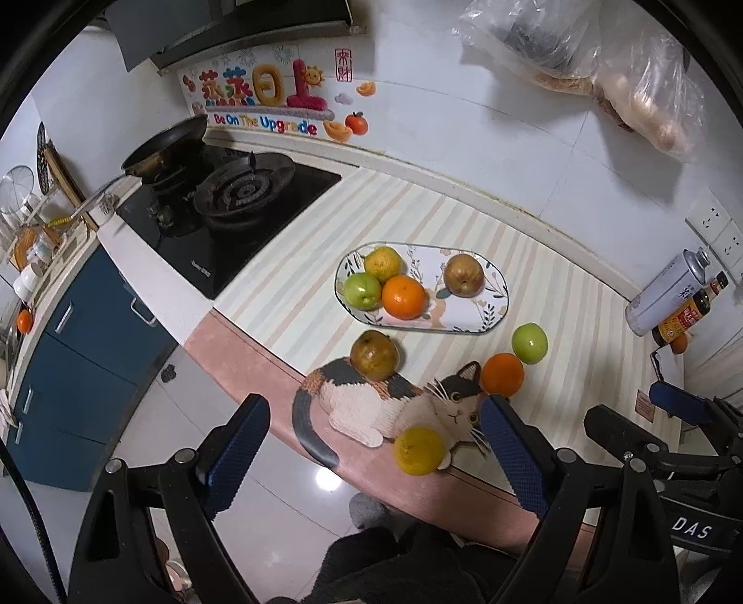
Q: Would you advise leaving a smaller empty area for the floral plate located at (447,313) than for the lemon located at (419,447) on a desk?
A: No
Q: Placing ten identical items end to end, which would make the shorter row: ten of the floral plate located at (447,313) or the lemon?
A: The lemon
